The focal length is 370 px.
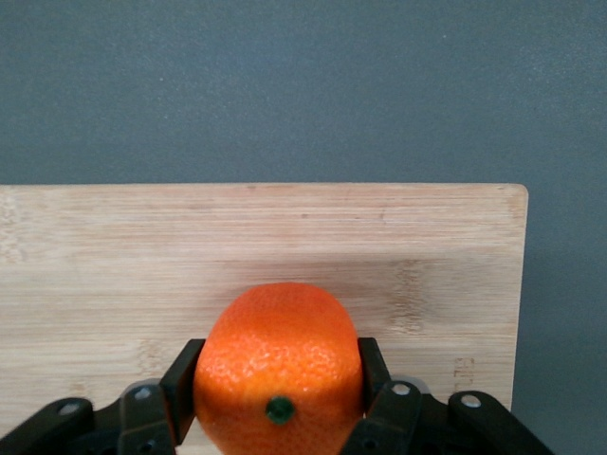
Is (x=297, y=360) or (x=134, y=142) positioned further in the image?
(x=134, y=142)

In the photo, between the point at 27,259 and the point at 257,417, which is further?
the point at 27,259

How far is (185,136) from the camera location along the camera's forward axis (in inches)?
6.93

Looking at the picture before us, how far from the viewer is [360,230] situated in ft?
0.562

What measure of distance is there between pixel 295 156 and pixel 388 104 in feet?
0.168

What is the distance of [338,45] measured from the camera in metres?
0.172

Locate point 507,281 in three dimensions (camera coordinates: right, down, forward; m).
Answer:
(0.096, 0.024, 0.175)

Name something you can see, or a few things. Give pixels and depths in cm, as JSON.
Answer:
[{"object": "orange", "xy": [280, 365], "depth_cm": 11.7}, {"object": "board", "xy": [190, 246], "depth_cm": 17.1}]

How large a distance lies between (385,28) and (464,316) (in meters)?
0.142

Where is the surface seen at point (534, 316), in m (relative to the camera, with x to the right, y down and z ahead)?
(0.121, 0.045, 0.193)

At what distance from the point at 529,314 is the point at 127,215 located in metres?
0.208

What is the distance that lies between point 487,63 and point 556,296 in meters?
0.125

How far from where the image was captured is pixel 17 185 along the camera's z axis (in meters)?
0.177

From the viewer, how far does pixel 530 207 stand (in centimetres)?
18.5

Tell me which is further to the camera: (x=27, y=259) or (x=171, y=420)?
(x=27, y=259)

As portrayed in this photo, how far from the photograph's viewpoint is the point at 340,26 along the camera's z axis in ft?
0.561

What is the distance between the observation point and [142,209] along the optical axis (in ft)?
0.551

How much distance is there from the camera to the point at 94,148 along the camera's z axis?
0.176 meters
